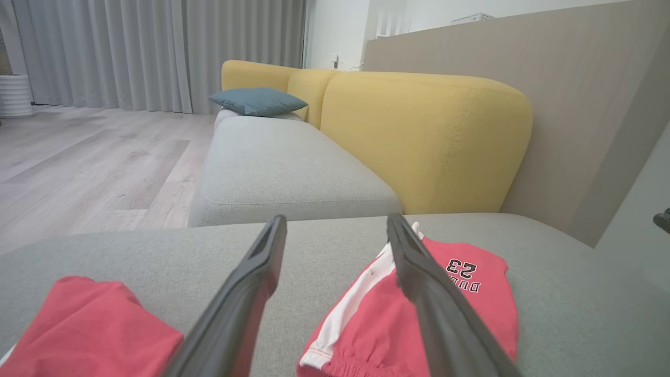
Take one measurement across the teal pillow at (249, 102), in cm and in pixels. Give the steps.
Physical size ≈ 59.4 cm
Opposite edges: (213, 102), (303, 102)
Size in pixels = 303 - 213 = 90 px
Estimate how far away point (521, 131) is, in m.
0.686
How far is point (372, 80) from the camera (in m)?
1.046
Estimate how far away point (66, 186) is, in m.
1.176
